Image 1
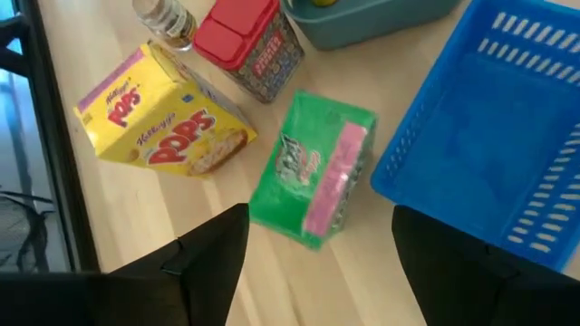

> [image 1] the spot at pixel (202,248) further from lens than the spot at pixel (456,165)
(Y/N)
N
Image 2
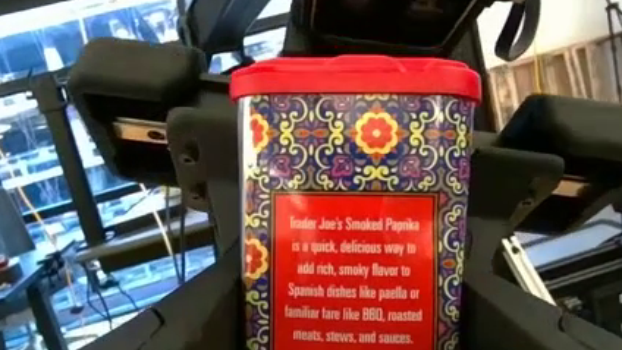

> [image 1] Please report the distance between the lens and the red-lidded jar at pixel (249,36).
208 millimeters
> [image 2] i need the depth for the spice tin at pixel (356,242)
84 millimeters
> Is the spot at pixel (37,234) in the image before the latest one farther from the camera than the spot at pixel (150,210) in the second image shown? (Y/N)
Y
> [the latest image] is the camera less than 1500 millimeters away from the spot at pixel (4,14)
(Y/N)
N
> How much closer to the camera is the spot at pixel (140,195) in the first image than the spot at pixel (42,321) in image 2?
1640 millimeters
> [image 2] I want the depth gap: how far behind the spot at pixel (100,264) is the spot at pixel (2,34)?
1733 millimeters
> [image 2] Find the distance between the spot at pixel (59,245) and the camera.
2301 millimeters
